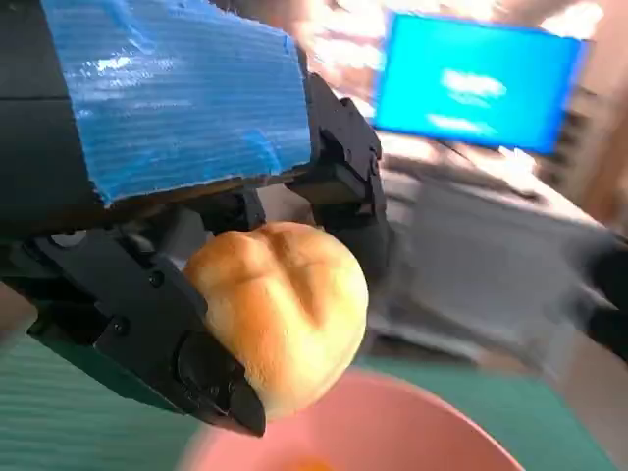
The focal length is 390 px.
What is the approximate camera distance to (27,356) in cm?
35.8

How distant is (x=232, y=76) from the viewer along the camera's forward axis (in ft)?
0.227

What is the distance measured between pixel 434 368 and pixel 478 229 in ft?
2.069

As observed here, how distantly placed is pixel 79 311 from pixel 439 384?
1.395 feet

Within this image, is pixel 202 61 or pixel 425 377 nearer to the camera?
pixel 202 61

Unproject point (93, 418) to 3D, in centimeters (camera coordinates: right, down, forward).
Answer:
(-17.9, 14.7, 31.1)

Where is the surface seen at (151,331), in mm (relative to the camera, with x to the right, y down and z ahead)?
(-33, 19, 79)

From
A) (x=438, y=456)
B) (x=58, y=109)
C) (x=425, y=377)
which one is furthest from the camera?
(x=425, y=377)

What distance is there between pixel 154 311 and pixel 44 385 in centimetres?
34.2

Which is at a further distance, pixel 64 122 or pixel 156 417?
pixel 156 417

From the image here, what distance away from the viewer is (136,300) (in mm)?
76

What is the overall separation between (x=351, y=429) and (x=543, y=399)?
286mm

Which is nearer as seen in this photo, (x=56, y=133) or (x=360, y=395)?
(x=56, y=133)

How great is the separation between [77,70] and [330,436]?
28.0 centimetres

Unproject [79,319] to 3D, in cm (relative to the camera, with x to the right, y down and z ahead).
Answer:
(-4.4, 1.5, 7.2)

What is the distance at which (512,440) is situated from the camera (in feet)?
1.208

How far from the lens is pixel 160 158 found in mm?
62

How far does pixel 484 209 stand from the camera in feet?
3.177

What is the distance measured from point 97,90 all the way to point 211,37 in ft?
0.073

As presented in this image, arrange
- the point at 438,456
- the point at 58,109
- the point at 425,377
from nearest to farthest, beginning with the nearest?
the point at 58,109 → the point at 438,456 → the point at 425,377

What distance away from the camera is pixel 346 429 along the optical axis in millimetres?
275

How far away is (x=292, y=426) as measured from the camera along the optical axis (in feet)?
0.881

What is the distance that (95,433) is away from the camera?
0.299 meters
